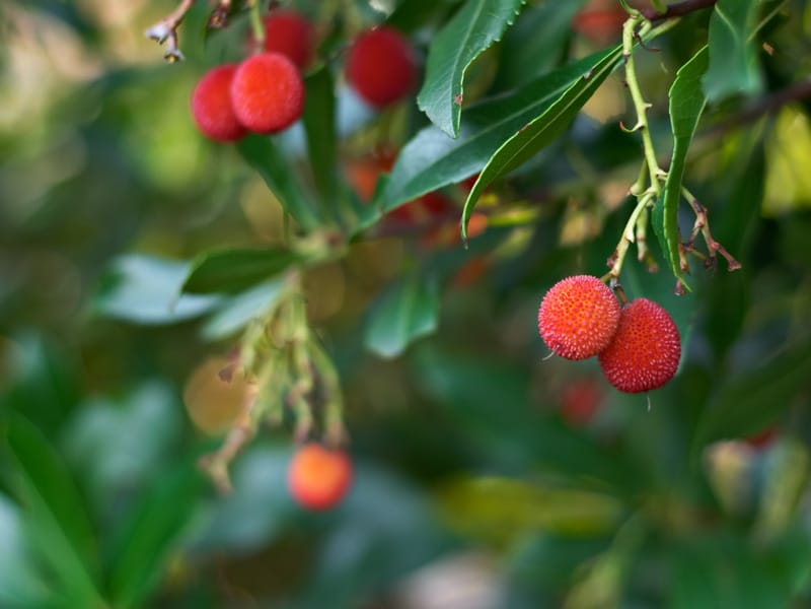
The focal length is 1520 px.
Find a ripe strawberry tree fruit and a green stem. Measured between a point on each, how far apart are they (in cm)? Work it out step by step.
Ripe strawberry tree fruit: pixel (642, 348), depth ~ 33.3 cm
Green stem: pixel (639, 98), depth ~ 32.8 cm
Difference across the image ~ 5.4 cm
Depth difference = 33.3 - 32.8 = 0.5 cm
Straight-line distance = sqrt(difference across the image**2 + depth difference**2) = sqrt(5.4**2 + 0.5**2) = 5.4 cm
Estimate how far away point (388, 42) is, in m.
0.460
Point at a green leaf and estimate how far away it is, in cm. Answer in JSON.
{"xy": [682, 140], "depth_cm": 32.0}
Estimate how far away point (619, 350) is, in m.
0.336
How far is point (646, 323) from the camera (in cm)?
33.7
